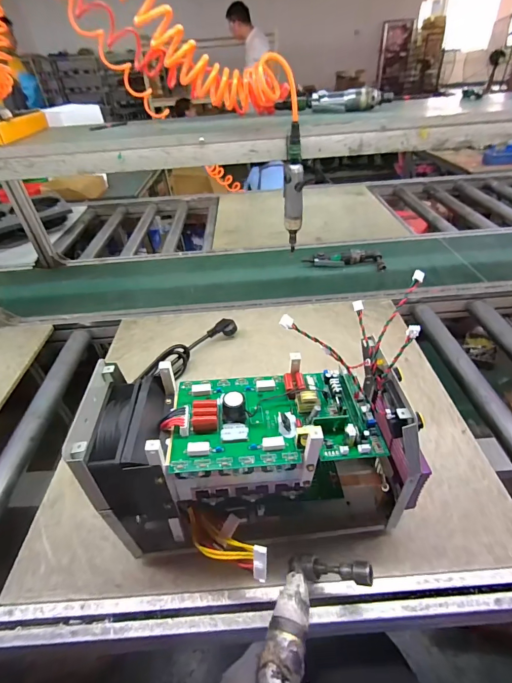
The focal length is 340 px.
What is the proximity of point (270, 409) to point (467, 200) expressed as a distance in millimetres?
1874

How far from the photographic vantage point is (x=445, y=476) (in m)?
0.527

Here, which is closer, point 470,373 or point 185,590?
point 185,590

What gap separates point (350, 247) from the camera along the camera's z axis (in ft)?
3.408

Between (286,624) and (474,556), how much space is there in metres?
0.265

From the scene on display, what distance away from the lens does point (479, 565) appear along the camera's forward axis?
0.433m

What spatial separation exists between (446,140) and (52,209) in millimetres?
1522

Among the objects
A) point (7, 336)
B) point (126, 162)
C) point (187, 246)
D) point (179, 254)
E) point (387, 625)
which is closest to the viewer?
point (387, 625)

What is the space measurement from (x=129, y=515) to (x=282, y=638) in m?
0.247

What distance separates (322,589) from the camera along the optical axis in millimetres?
433

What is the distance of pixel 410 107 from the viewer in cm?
76.4

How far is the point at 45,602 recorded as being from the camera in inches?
17.42

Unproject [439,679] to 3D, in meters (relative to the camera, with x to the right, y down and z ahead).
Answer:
(0.476, 0.876, 0.894)

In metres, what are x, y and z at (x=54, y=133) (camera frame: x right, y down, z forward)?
(-0.439, -0.455, 0.744)

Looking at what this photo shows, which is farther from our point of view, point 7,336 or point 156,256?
point 156,256

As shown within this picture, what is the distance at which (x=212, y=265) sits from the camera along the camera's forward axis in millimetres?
1090

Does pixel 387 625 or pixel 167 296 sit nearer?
pixel 387 625

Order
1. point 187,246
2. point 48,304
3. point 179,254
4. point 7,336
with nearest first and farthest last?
point 7,336 < point 48,304 < point 179,254 < point 187,246

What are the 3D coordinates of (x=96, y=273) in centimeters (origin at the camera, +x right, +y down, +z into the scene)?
(-51.9, -22.5, 111.9)

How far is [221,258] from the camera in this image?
113.3 centimetres

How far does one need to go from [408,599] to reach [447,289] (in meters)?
0.768

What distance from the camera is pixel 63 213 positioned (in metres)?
1.468

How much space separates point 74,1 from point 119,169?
0.546 metres
